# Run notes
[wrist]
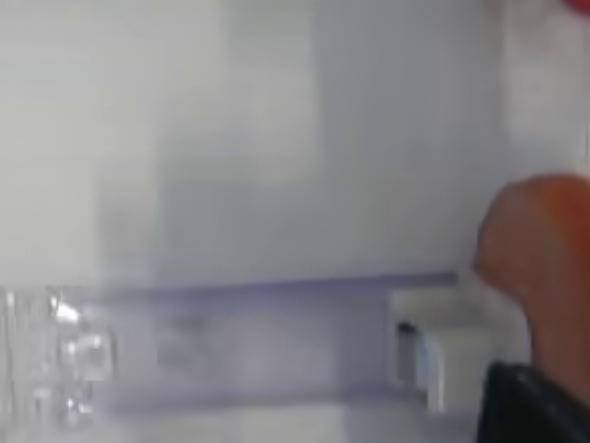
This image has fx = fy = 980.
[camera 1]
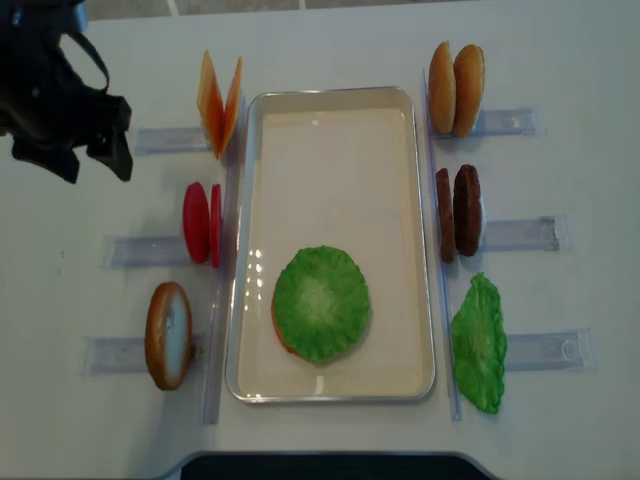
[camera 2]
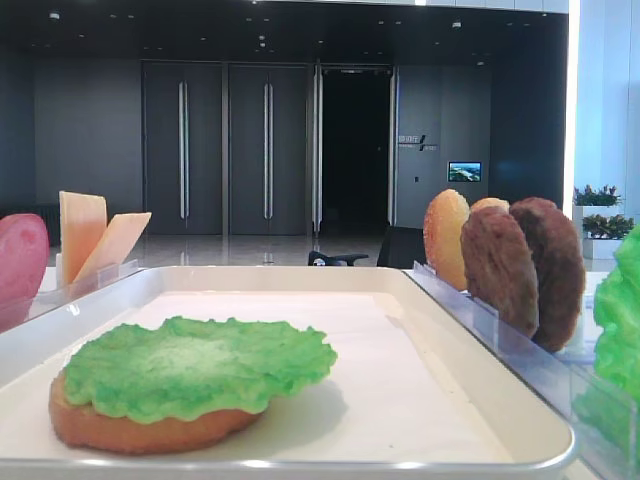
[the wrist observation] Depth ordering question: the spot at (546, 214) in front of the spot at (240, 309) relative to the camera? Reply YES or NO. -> YES.
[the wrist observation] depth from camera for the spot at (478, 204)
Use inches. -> Around 10.7 in.
